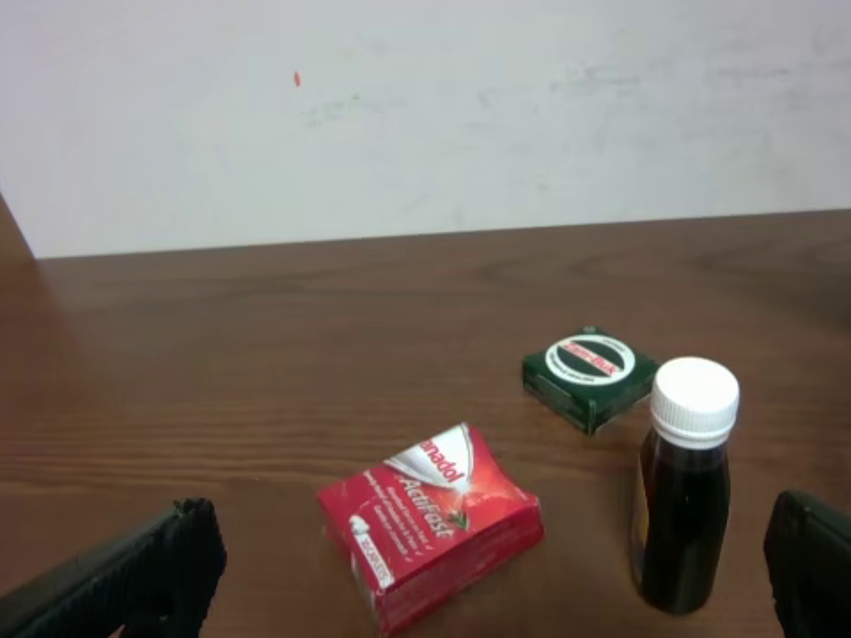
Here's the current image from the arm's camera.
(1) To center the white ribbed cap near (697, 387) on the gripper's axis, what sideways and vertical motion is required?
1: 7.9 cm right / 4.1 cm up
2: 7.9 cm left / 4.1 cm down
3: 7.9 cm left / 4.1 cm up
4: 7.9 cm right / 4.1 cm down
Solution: 4
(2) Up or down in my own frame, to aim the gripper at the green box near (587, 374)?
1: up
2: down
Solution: 2
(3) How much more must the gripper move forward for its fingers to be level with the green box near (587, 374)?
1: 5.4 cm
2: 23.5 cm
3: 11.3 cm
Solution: 2
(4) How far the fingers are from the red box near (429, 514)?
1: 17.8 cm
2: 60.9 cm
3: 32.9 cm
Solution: 1
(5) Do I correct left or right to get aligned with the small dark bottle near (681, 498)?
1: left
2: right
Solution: 2
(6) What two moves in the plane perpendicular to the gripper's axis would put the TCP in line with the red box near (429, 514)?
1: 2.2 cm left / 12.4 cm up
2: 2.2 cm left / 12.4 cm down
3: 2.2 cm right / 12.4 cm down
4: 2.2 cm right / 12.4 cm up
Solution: 2
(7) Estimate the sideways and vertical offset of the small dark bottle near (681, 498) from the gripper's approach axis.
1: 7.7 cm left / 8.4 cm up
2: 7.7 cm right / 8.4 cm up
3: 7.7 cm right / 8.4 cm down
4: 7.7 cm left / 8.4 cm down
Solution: 3
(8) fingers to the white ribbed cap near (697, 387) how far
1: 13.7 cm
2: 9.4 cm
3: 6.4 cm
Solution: 1
